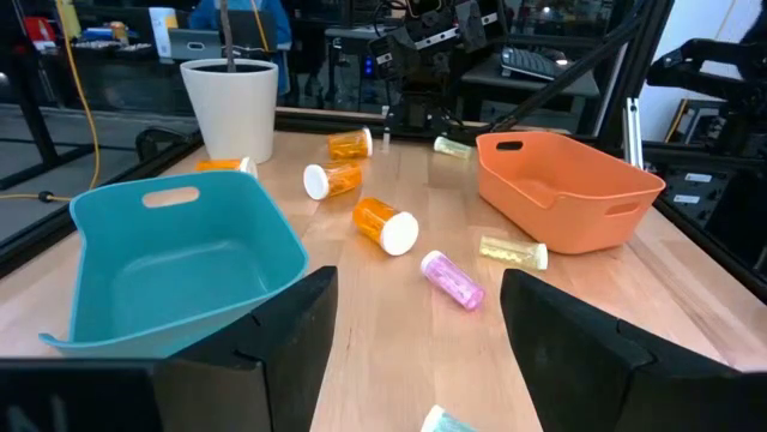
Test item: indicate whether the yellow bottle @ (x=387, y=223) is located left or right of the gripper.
Hmm, left.
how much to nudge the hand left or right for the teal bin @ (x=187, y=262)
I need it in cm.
It's 21.0 cm to the left.
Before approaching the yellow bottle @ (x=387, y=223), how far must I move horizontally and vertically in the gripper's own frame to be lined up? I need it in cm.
Move the gripper 1.0 cm to the left and 8.8 cm down.
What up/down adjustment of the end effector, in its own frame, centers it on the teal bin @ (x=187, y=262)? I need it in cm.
The TCP, moving up or down in the gripper's frame to center on the teal bin @ (x=187, y=262), needs to go 11.5 cm down.
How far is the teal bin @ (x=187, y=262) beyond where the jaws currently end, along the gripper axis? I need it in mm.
251 mm in the pointing direction.
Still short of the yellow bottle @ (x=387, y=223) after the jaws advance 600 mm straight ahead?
no
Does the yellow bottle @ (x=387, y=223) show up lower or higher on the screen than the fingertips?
The yellow bottle @ (x=387, y=223) is higher in the image.
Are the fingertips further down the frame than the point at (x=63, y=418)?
No.
